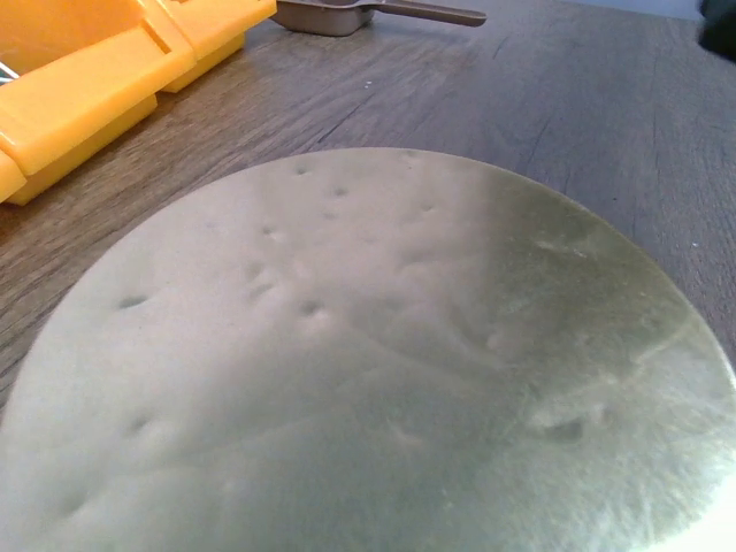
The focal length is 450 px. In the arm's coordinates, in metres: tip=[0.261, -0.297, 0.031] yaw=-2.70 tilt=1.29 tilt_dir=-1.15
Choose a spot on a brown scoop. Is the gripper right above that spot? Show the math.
Brown scoop: pixel (330, 17)
Spot straight below the gripper: (375, 444)
Gap right in the image ≈ -0.032 m
Gap up in the image ≈ 0.350 m
Image right, in the arm's axes = (cos(yaw), sin(yaw)) = (cos(-2.70), sin(-2.70)) = (-0.904, -0.427)
Image up, in the arm's axes = (-sin(yaw), cos(yaw)) = (0.427, -0.904)
Move = gap right · image right + gap up · image up = -0.032 · (-0.904, -0.427) + 0.350 · (0.427, -0.904) = (0.178, -0.303) m
Target = tip + move = (0.261, -0.297) + (0.178, -0.303) = (0.439, -0.600) m
Length of the move = √(0.178² + (-0.303)²) = 0.351 m
Lined up (within 0.02 m)? 0.351 ≥ 0.02, so no
